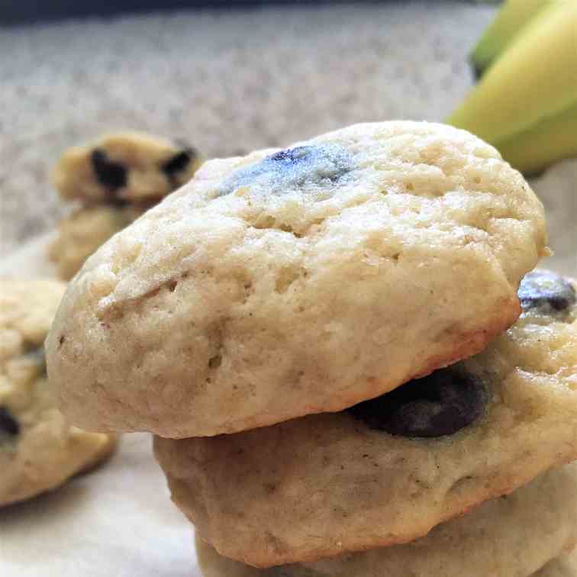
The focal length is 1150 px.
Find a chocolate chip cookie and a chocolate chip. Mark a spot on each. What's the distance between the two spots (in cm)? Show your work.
Chocolate chip cookie: at (299, 282), depth ≈ 13.3 cm
Chocolate chip: at (427, 406), depth ≈ 14.3 cm
Gap across the image ≈ 2.2 cm
Depth gap = 14.3 - 13.3 = 1.0 cm
Distance = √(gap across the image² + depth gap²) = √(2.2² + 1.0²) = 2.4 cm
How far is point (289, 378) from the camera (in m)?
0.13
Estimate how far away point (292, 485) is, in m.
0.14
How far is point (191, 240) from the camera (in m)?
0.14
